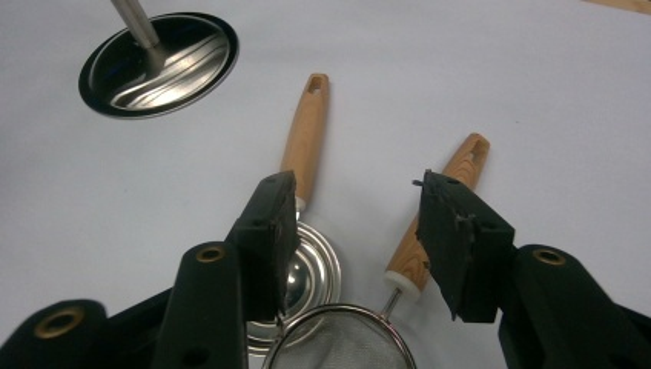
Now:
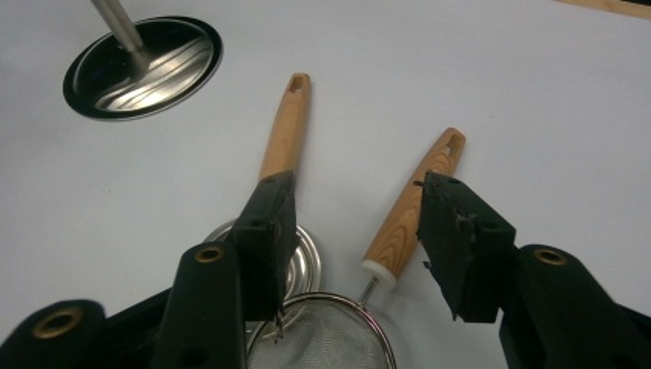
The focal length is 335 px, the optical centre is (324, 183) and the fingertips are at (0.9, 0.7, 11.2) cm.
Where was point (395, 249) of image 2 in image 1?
[419, 261]
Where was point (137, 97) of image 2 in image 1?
[152, 95]
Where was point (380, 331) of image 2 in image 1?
[402, 344]
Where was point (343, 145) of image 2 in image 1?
[362, 149]
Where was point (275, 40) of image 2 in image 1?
[292, 39]
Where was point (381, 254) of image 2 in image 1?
[405, 265]
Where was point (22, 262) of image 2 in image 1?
[36, 260]
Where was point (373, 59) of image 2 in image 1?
[393, 59]
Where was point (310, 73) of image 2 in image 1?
[329, 73]
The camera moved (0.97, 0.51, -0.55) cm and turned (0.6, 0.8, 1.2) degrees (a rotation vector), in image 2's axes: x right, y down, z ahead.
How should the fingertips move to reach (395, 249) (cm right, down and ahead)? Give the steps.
Match in image 1: (419, 261)
Lens distortion: small
Corrected for the turn = (419, 261) rotated by (-0.6, -0.8, -1.2) degrees = (416, 262)
Disparity in x = 416 - 395 = 21 px
Pixels from centre = 416 - 324 = 92 px
Depth = (focal length * move right - pixels from centre * move ahead) / disparity = (335 * 0.97 - 92 * (-0.55)) / 21 = (324.95 - (-50.6)) / 21 = 375.55 / 21 = 17.9 cm
Right of the camera = (x - centre x) * depth / focal length = (395 - 324) * 17.9 / 335 = 3.8 cm
Down from the camera = (y - centre y) * depth / focal length = (249 - 183) * 17.9 / 335 = 3.5 cm
From the fingertips = (right, down, depth) - fingertips = (3.8, 3.5, 17.9) - (0.9, 0.7, 11.2) = (2.9, 2.8, 6.7) cm
Would closing now pinch that exact spot? no
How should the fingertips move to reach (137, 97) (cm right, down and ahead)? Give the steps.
Match in image 1: (152, 95)
Lens distortion: small
Corrected for the turn = (152, 95) rotated by (-0.6, -0.8, -1.2) degrees = (145, 102)
Disparity in x = 145 - 137 = 8 px, too small to triangulate
Depth: about 28.4 cm
Right of the camera: about -16.0 cm
Down from the camera: about -7.4 cm
From the fingertips = (right, down, depth) - fingertips = (-16.0, -7.4, 28.4) - (0.9, 0.7, 11.2) = (-16.9, -8.1, 17.2) cm
Would closing now pinch that exact spot? no
